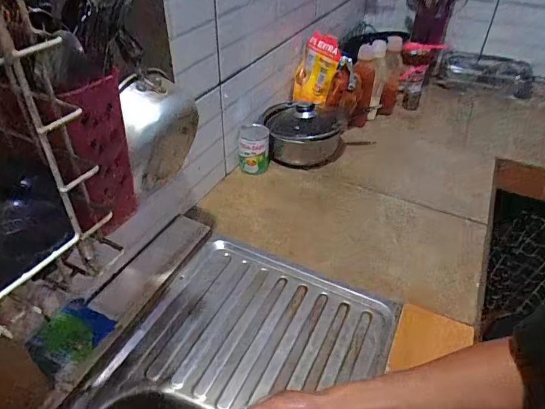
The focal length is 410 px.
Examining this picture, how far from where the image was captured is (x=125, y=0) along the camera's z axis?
32.9 centimetres

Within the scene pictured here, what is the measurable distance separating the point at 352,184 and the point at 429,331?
0.422 meters

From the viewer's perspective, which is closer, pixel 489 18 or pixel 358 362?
pixel 358 362

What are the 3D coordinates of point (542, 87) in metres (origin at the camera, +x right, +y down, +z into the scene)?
(0.956, -0.413, 1.442)

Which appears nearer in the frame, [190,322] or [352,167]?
[190,322]

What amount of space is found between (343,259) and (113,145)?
54.6 centimetres

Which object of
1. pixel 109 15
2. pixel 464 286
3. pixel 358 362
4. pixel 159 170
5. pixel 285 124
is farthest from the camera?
pixel 285 124

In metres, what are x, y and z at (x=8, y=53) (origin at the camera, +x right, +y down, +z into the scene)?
(-0.154, -0.088, 0.237)

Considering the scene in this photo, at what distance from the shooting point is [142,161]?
21.39 inches

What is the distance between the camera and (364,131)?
120.7cm

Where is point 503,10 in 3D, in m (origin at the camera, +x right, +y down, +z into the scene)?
(0.847, -0.711, 1.495)

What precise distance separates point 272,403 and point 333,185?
62.9 centimetres

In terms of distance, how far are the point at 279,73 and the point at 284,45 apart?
0.124 metres

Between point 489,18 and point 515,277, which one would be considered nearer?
point 515,277

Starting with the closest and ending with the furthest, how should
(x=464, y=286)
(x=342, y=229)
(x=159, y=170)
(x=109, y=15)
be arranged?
1. (x=109, y=15)
2. (x=159, y=170)
3. (x=464, y=286)
4. (x=342, y=229)

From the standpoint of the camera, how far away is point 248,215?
90.8 centimetres

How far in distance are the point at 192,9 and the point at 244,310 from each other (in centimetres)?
55.9

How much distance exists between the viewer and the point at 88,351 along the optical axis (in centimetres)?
62.4

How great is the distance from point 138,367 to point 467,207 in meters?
0.821

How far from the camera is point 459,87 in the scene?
1.454 m

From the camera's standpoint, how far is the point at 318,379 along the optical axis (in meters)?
0.630

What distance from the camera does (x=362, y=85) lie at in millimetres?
1143

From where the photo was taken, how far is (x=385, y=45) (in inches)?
47.67
